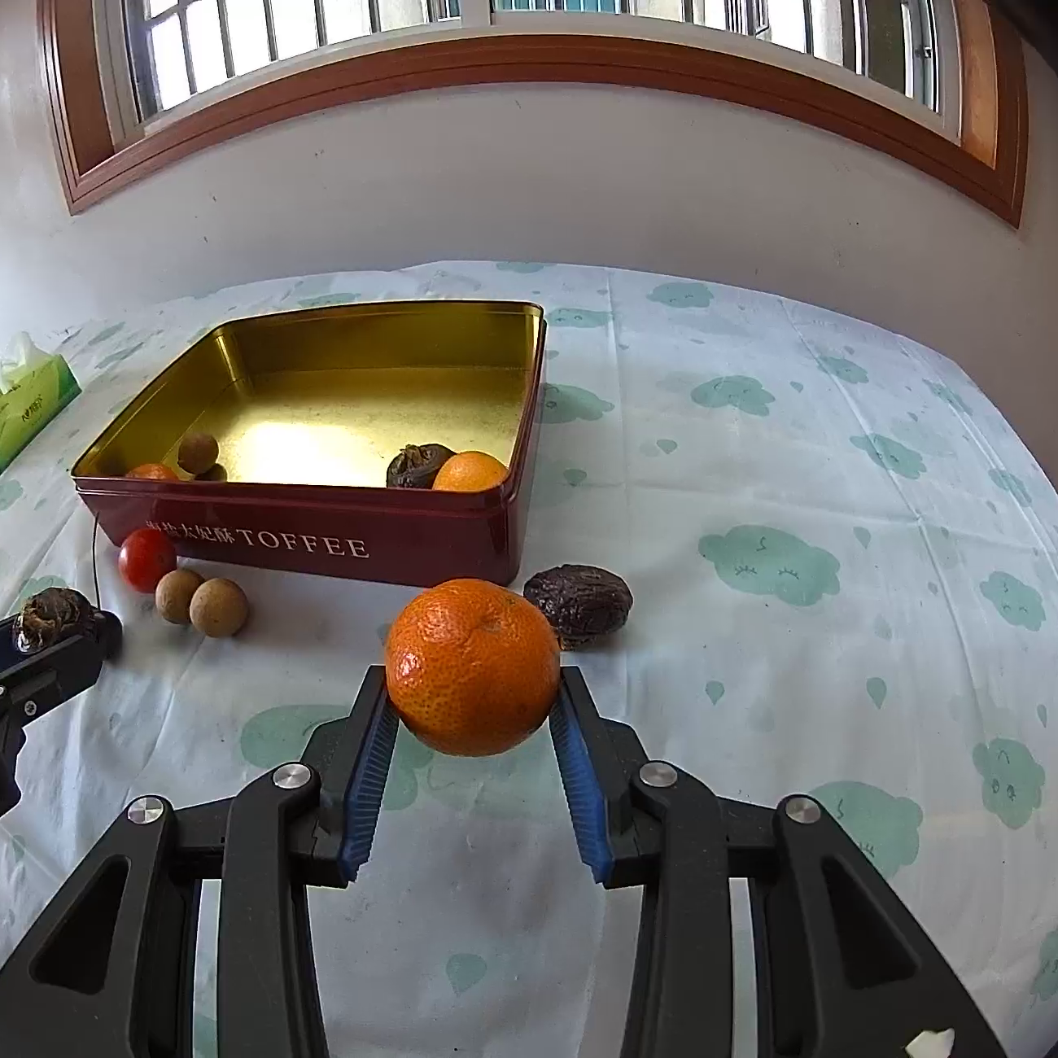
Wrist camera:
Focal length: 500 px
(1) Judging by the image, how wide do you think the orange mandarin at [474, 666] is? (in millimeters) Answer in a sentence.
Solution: Side to side, the width of the orange mandarin at [474, 666] is about 38mm.
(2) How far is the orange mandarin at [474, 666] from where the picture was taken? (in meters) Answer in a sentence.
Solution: Seen from the camera, the orange mandarin at [474, 666] lies at a depth of 0.099m.
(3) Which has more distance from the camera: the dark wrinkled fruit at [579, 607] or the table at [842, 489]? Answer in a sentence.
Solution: For the table at [842, 489] versus the dark wrinkled fruit at [579, 607], the deeper object is the table.
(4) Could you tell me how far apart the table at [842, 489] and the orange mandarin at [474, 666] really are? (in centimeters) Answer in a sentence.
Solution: The real-world distance between the table at [842, 489] and the orange mandarin at [474, 666] is approximately 24.7cm.
